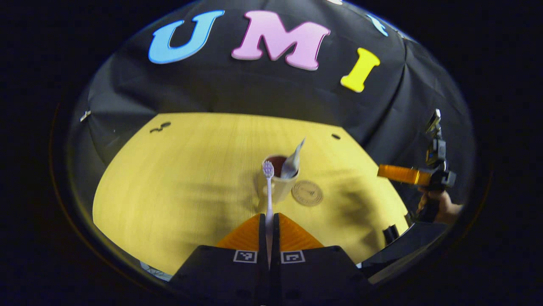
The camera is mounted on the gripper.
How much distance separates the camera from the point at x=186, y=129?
46.6 centimetres
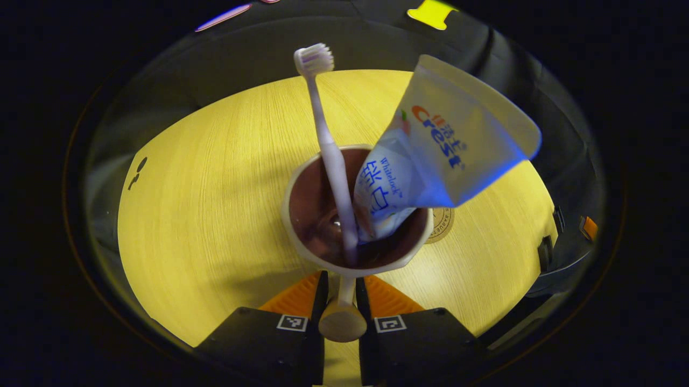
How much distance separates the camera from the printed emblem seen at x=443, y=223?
18.1 centimetres
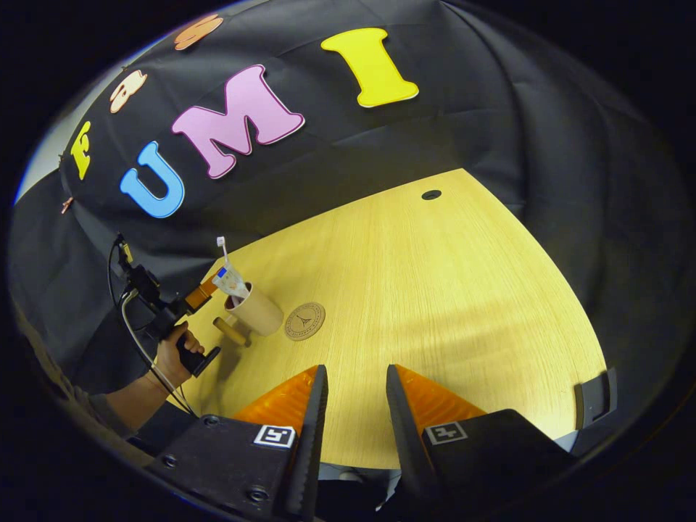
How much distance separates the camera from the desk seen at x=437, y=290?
31.2 centimetres
